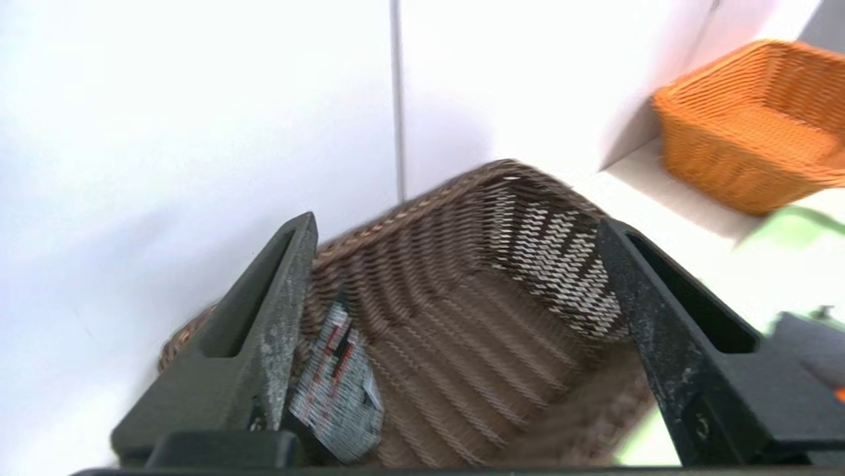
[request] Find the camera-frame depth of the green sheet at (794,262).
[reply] 16.3 inches or so.
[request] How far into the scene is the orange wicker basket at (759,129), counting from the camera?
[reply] Around 22.1 inches.
